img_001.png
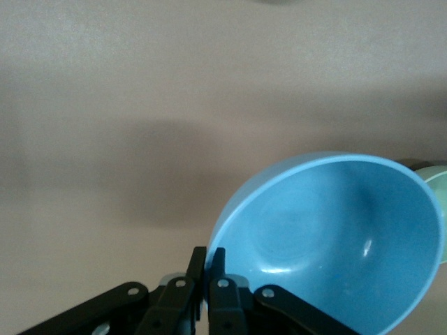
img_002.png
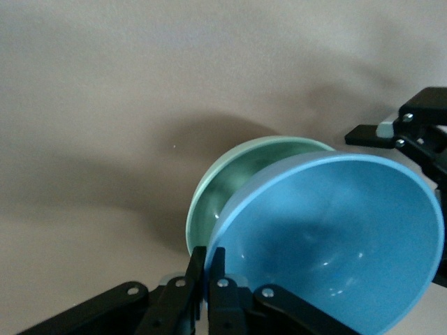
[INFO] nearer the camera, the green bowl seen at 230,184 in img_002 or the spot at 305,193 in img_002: spot at 305,193 in img_002
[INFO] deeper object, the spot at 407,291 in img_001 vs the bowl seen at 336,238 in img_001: bowl seen at 336,238 in img_001
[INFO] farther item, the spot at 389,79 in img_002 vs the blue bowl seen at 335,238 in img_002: spot at 389,79 in img_002
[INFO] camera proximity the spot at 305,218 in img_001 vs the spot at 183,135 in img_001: spot at 305,218 in img_001
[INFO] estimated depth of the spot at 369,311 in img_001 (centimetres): 17
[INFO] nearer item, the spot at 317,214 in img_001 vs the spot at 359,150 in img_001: spot at 317,214 in img_001
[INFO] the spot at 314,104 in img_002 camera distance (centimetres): 22
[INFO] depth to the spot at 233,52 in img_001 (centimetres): 29
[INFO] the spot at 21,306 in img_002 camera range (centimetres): 24
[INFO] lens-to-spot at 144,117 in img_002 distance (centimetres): 20
